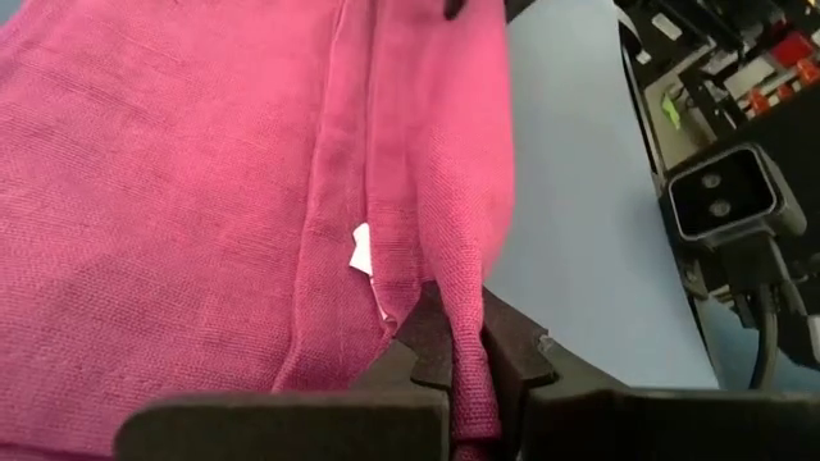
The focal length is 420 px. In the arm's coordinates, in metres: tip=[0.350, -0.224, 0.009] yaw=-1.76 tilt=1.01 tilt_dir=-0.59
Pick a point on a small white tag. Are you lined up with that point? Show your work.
Small white tag: pixel (360, 260)
Where the gripper would land if lowered straight down: (400, 334)
Gap right in the image ≈ -0.018 m
Gap up in the image ≈ 0.019 m
Image right, in the arm's axes = (cos(yaw), sin(yaw)) = (cos(-1.76), sin(-1.76)) = (-0.188, -0.982)
Image up, in the arm's axes = (-sin(yaw), cos(yaw)) = (0.982, -0.188)
Move = gap right × image right + gap up × image up = -0.018 × (-0.188, -0.982) + 0.019 × (0.982, -0.188) = (0.022, 0.014) m
Goal = tip + move = (0.350, -0.224) + (0.022, 0.014) = (0.372, -0.210) m
Distance to move = √(0.022² + 0.014²) = 0.026 m
Lined up (within 0.02 m)? 0.026 ≥ 0.02, so no
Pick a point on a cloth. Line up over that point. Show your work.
Cloth: pixel (226, 128)
Where the gripper would land if lowered straight down: (400, 334)
Gap right in the image ≈ -0.064 m
Gap up in the image ≈ 0.055 m
Image right, in the arm's axes = (cos(yaw), sin(yaw)) = (cos(-1.76), sin(-1.76)) = (-0.188, -0.982)
Image up, in the arm's axes = (-sin(yaw), cos(yaw)) = (0.982, -0.188)
Move = gap right × image right + gap up × image up = -0.064 × (-0.188, -0.982) + 0.055 × (0.982, -0.188) = (0.066, 0.053) m
Goal = tip + move = (0.350, -0.224) + (0.066, 0.053) = (0.416, -0.171) m
Distance to move = √(0.066² + 0.053²) = 0.085 m
Lined up before the move (within 0.02 m)? 0.085 ≥ 0.02, so no
